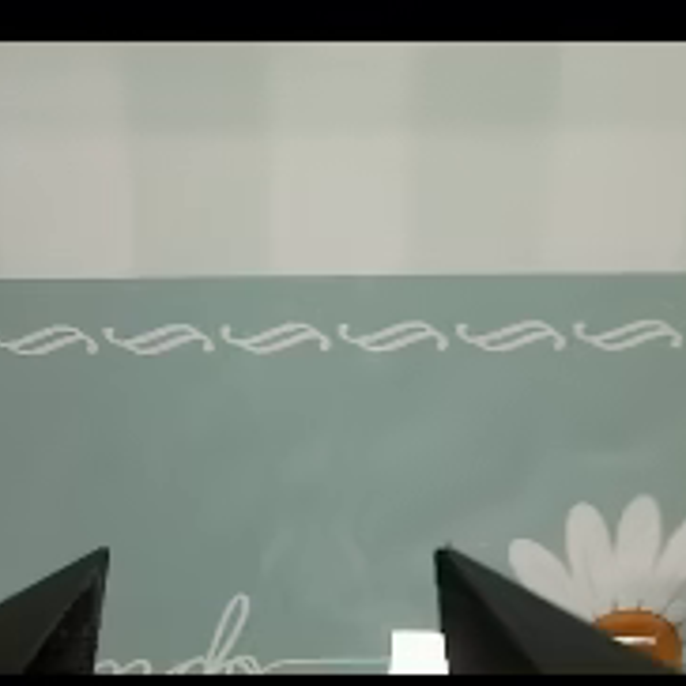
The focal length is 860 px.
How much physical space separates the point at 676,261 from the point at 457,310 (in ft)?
0.23

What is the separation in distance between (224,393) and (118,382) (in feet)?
0.12

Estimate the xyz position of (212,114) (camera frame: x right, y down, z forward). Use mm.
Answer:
(-40, -70, 267)

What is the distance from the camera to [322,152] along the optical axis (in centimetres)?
27.2

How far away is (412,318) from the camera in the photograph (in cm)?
28.7

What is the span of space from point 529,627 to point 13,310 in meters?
0.20

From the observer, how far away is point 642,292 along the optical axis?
292 mm

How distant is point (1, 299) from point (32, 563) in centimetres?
9.5

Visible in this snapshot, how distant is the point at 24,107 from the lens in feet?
0.86

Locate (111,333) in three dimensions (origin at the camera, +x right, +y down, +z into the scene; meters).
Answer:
(-0.076, -0.003, 0.279)

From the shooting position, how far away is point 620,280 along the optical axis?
29.1 cm

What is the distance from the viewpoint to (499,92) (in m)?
0.27

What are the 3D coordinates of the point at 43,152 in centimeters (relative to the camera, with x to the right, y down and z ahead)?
(-9.2, -5.9, 26.4)

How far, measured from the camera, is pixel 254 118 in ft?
0.88

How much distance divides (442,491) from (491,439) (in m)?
0.03

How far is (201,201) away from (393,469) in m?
0.11

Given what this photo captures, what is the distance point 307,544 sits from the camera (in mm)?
301

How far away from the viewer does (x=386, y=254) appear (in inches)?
11.07
